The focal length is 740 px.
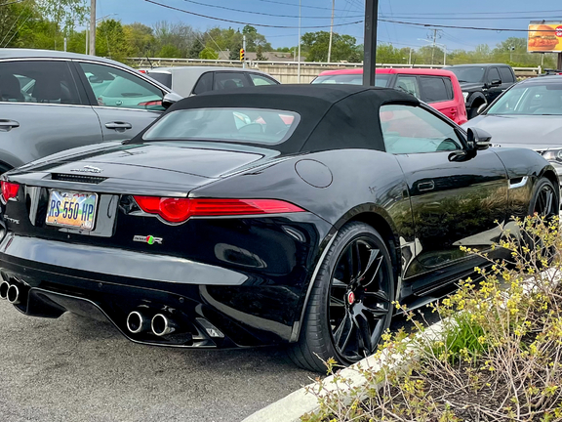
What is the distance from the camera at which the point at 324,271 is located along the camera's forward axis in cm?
347

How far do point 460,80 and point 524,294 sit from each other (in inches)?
784

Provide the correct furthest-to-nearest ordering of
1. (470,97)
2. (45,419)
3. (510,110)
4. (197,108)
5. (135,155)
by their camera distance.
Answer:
(470,97), (510,110), (197,108), (135,155), (45,419)

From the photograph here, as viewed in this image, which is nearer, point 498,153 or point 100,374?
point 100,374

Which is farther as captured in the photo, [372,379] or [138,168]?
[138,168]

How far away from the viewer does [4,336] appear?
4333 mm

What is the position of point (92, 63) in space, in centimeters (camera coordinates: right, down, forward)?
(-172, -134, 674)

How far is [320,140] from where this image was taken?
3.98m

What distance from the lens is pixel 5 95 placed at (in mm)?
5991

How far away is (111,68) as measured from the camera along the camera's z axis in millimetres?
6900

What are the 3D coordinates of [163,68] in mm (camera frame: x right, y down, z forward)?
(-2157, -2605, 13606)

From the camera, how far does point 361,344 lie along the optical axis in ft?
12.5

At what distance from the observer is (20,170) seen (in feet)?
13.2

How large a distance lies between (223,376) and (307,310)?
2.08ft

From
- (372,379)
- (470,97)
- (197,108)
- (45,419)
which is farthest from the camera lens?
(470,97)

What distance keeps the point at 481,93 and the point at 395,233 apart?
16.2 metres

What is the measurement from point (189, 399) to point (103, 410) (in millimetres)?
395

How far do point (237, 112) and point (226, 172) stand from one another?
1.00 metres

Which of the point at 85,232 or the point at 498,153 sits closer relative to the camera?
the point at 85,232

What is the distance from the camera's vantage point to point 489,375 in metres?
3.02

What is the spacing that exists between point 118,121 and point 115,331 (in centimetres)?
281

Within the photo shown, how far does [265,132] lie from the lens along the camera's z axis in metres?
4.13

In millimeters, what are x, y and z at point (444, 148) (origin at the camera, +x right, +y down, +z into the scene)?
(1093, -415, 4979)
